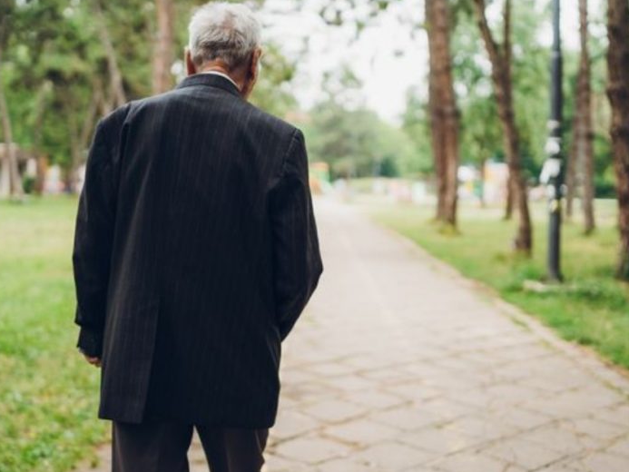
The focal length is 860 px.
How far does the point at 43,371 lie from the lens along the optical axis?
597 cm

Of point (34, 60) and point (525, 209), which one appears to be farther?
point (34, 60)

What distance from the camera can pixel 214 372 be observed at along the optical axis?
239cm

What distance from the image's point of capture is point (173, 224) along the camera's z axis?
2371 mm

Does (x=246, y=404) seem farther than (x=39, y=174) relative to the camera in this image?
No

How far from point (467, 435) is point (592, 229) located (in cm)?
1902

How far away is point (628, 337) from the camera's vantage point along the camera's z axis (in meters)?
7.53

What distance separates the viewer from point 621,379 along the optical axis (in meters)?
6.12

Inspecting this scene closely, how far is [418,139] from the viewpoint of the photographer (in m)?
48.2

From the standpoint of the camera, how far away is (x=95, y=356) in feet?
8.61

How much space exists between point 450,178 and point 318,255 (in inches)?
771

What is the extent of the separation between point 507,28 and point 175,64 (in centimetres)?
1568

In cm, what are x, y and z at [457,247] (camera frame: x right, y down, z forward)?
(294, 23, 1777)

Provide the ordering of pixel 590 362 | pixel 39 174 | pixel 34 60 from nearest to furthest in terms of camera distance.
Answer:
pixel 590 362
pixel 34 60
pixel 39 174

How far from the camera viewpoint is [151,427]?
246cm

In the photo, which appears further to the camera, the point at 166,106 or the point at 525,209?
the point at 525,209

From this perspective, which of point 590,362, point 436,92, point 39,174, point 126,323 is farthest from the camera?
point 39,174

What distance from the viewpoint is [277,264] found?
8.02 feet

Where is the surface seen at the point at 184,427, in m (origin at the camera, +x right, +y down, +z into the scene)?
(-0.38, 0.56, 2.52)

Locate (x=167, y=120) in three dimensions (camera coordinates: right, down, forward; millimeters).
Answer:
(-413, -325, 2395)

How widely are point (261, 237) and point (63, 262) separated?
11.9 metres

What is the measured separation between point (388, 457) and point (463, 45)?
30.3m

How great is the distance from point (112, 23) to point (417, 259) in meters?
17.0
